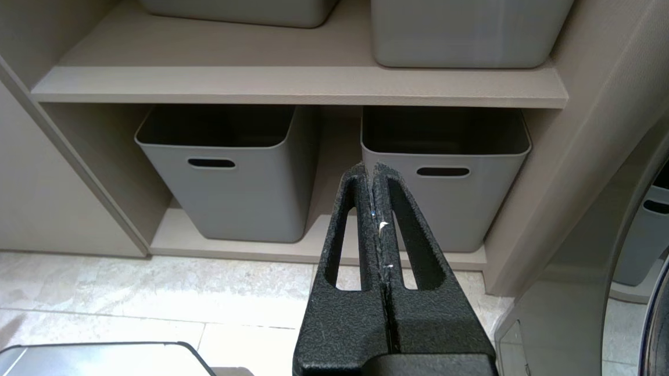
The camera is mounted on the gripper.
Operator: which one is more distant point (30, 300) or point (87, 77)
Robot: point (30, 300)
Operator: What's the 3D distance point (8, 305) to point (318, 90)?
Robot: 80.6 cm
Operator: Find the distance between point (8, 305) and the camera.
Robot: 78.1 cm
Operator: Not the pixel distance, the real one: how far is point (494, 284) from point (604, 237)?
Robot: 36.0 cm
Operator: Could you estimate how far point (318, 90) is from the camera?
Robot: 48.8 cm
